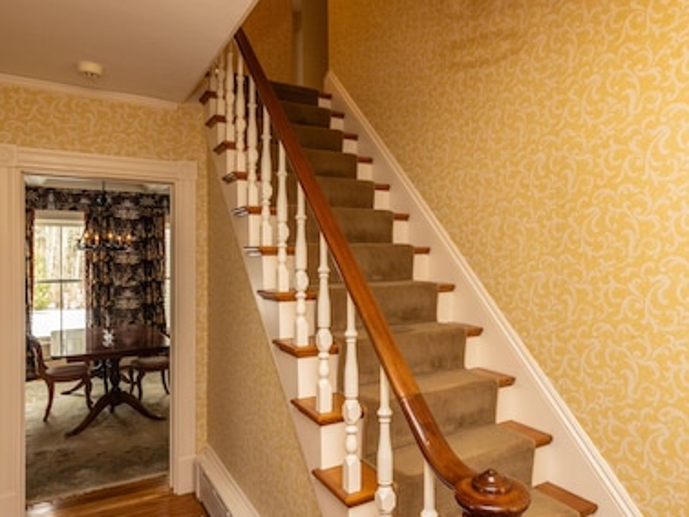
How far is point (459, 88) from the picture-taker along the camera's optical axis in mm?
2587

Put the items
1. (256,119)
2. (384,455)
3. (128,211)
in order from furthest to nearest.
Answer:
(128,211) > (256,119) > (384,455)

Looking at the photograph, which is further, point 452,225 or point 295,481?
point 452,225

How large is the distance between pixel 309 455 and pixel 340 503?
0.26 meters

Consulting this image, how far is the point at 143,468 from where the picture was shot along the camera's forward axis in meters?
3.89

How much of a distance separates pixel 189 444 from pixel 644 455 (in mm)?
2660

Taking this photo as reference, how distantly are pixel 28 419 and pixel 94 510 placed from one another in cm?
253

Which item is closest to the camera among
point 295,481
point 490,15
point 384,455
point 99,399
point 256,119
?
point 384,455

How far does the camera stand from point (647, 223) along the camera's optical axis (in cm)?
167

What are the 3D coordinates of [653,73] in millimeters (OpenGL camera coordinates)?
(1042, 620, -1660)

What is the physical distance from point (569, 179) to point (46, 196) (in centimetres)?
710

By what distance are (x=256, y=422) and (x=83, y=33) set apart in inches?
73.6

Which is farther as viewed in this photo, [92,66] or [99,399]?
[99,399]

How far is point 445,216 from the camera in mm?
2676

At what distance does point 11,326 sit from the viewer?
9.56 feet

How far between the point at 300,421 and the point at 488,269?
1099 mm

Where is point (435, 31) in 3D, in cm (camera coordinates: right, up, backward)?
(50, 122, -277)

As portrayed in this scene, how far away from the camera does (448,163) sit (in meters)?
2.65

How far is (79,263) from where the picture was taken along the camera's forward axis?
7.72 metres

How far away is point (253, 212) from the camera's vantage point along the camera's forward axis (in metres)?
2.47

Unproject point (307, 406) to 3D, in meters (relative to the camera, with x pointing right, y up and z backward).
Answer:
(-0.12, -0.53, -1.85)

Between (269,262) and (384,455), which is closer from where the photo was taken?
(384,455)

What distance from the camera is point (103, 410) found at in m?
5.28
